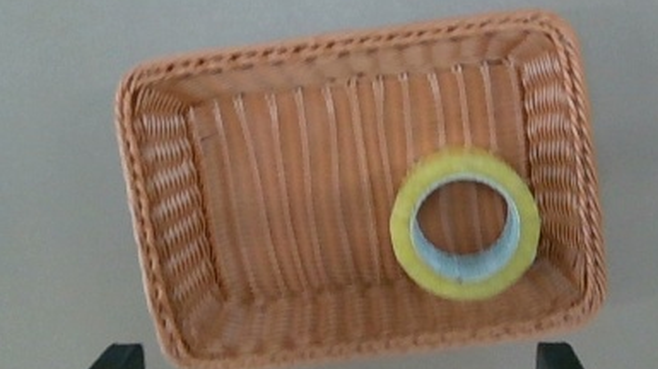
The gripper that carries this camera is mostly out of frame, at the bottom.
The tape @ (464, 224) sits 0.392 metres from the gripper's fingertips.
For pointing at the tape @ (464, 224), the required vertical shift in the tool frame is down.
